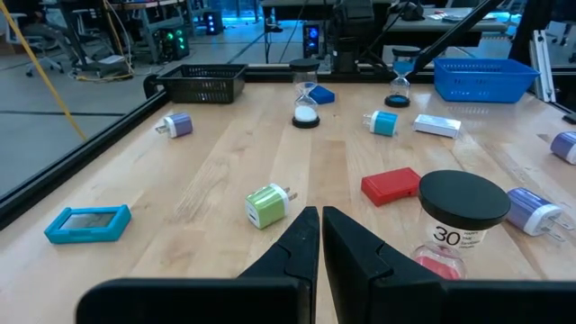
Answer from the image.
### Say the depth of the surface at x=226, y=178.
14.0 inches

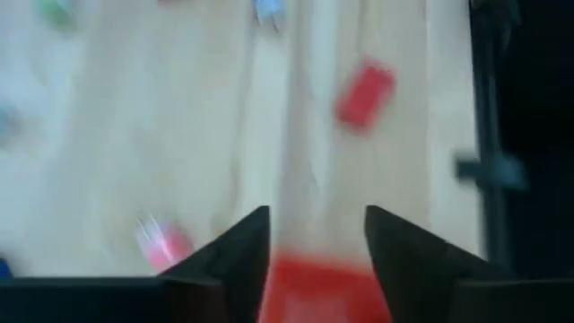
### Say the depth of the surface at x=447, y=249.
2.8 inches

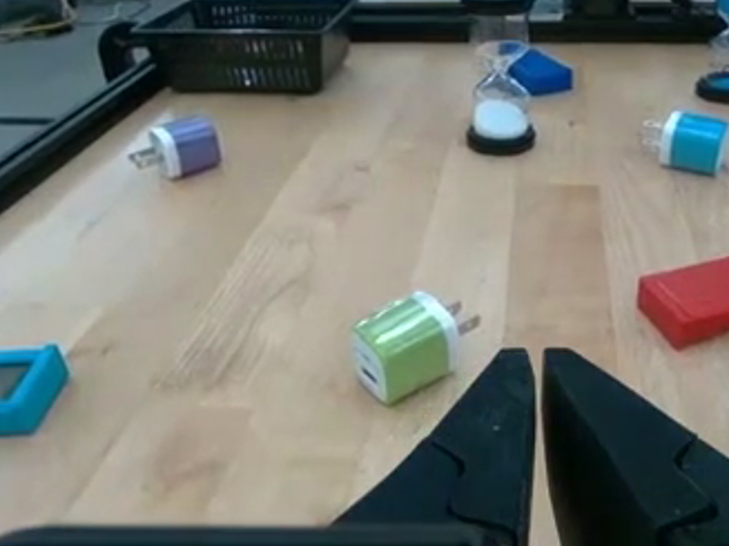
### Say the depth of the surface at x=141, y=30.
23.0 inches

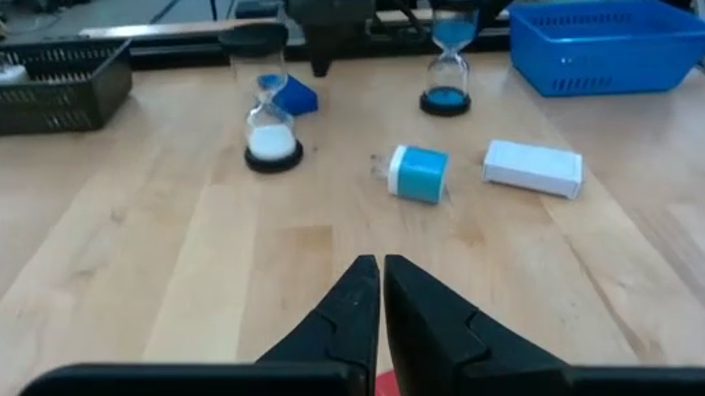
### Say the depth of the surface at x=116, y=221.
11.5 inches

